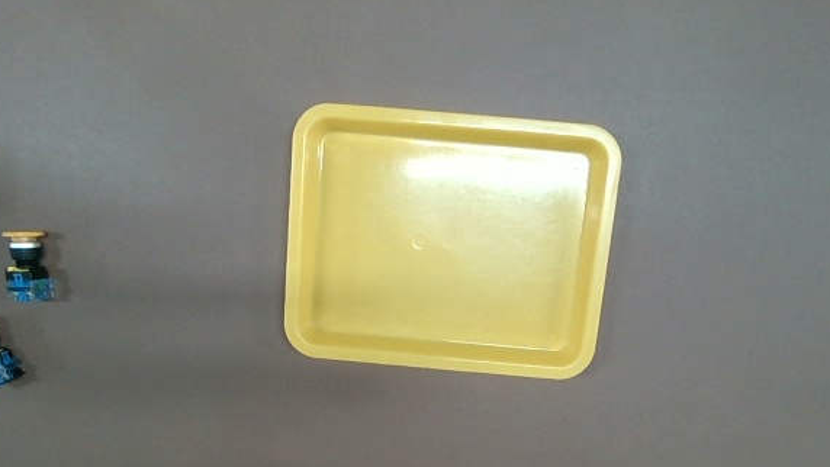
the shallow yellow plastic tray located at (437, 354) width estimate - 335 mm
viewer distance to the shallow yellow plastic tray located at (437, 354) - 608 mm
